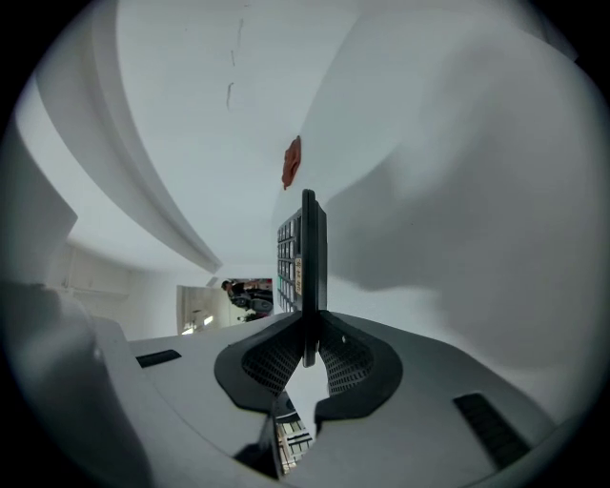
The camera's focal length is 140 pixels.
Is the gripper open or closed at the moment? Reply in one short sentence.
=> The gripper is closed on a dark object held between its fingers.
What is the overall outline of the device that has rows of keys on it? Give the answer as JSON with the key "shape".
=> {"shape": "rectangular"}
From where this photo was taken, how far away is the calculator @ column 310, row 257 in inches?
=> 4.1 inches
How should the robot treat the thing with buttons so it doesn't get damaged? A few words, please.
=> Grip gently by the edges
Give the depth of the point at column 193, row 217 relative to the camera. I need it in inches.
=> 29.7 inches
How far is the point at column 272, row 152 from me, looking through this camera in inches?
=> 18.6 inches
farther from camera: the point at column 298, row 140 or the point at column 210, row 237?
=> The point at column 210, row 237
